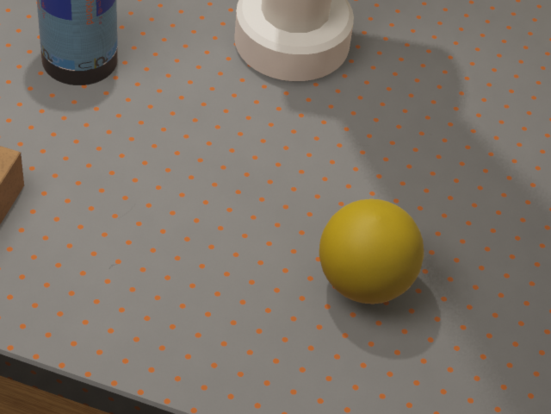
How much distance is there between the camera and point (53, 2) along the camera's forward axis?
0.91 meters

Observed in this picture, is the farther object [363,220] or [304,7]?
[304,7]

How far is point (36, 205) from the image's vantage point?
35.18 inches

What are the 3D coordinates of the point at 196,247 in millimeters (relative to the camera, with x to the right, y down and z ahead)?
(-52, 27, 880)

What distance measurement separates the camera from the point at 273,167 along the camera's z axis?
36.67 inches

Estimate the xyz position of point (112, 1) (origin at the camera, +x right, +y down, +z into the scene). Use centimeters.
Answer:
(-11.4, -14.4, 93.0)

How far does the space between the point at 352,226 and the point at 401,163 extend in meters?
0.14

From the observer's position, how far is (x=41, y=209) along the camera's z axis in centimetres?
89.2

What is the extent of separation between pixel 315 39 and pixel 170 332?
10.20 inches

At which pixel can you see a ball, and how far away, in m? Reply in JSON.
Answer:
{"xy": [371, 251], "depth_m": 0.814}

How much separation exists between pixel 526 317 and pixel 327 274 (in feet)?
0.45

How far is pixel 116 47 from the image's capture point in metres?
0.97

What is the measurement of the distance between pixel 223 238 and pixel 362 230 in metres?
0.11

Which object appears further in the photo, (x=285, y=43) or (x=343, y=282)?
(x=285, y=43)

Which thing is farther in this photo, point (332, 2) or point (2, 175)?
point (332, 2)

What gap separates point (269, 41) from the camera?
0.96m

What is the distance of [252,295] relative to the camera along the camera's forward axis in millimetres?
859

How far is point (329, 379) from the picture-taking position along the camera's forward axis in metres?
0.82
